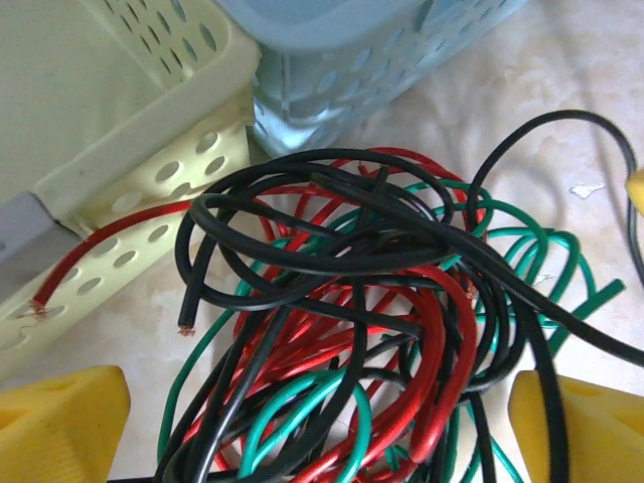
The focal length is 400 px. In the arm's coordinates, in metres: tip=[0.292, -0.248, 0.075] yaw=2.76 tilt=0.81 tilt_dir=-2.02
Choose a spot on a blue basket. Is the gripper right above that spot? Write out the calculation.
Blue basket: pixel (374, 59)
Spot straight below the gripper: (314, 389)
Gap right in the picture ≈ 0.020 m
Gap up in the picture ≈ 0.107 m
Picture right, in the arm's axes = (cos(yaw), sin(yaw)) = (cos(2.76), sin(2.76)) = (-0.928, 0.372)
Picture up, in the arm's axes = (-sin(yaw), cos(yaw)) = (-0.372, -0.928)
Move = gap right × picture right + gap up × picture up = 0.020 × (-0.928, 0.372) + 0.107 × (-0.372, -0.928) = (-0.058, -0.092) m
Target = tip + move = (0.292, -0.248) + (-0.058, -0.092) = (0.234, -0.340) m
Distance to move = √((-0.058)² + (-0.092)²) = 0.109 m
Lined up (within 0.02 m)? 0.109 ≥ 0.02, so no
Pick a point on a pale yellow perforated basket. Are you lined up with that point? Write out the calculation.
Pale yellow perforated basket: pixel (126, 98)
Spot straight below the gripper: (314, 389)
Gap right in the picture ≈ -0.086 m
Gap up in the picture ≈ 0.127 m
Picture right, in the arm's axes = (cos(yaw), sin(yaw)) = (cos(2.76), sin(2.76)) = (-0.928, 0.372)
Picture up, in the arm's axes = (-sin(yaw), cos(yaw)) = (-0.372, -0.928)
Move = gap right × picture right + gap up × picture up = -0.086 × (-0.928, 0.372) + 0.127 × (-0.372, -0.928) = (0.033, -0.150) m
Target = tip + move = (0.292, -0.248) + (0.033, -0.150) = (0.325, -0.398) m
Distance to move = √(0.033² + (-0.150)²) = 0.154 m
Lined up (within 0.02 m)? 0.154 ≥ 0.02, so no
